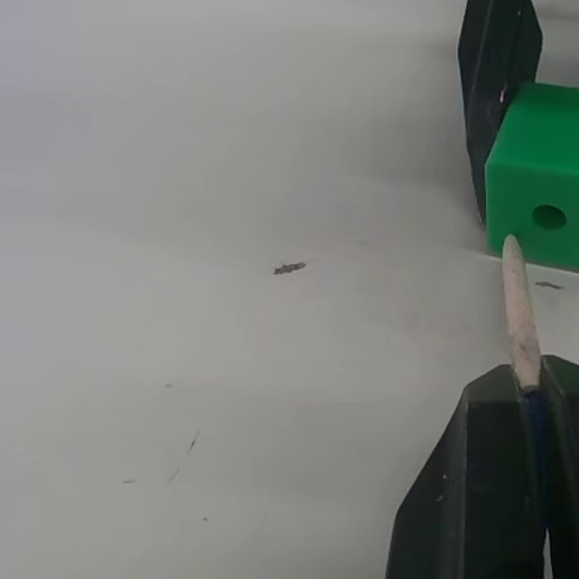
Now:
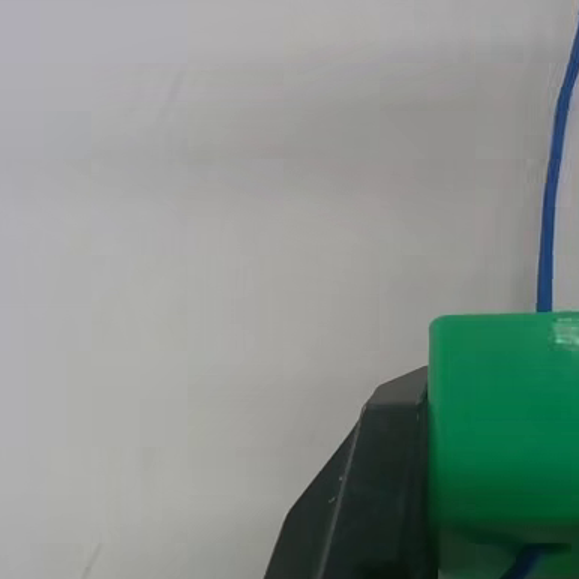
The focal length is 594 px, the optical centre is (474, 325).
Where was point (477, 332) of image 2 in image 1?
moved
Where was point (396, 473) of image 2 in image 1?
on the gripper
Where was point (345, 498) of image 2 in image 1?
on the gripper
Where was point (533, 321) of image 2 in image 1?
moved
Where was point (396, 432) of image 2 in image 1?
on the gripper
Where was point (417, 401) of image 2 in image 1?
on the gripper
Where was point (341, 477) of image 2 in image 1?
on the gripper
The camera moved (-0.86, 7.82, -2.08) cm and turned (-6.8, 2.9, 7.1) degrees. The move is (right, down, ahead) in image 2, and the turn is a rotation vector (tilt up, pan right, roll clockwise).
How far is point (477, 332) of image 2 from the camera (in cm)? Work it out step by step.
Same point in image 1: it moved, so can't triangulate
Depth by eye: about 7.7 cm
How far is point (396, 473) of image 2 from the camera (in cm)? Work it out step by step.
Same point in image 1: it moves with the camera, so can't triangulate
Depth by eye: about 6.5 cm
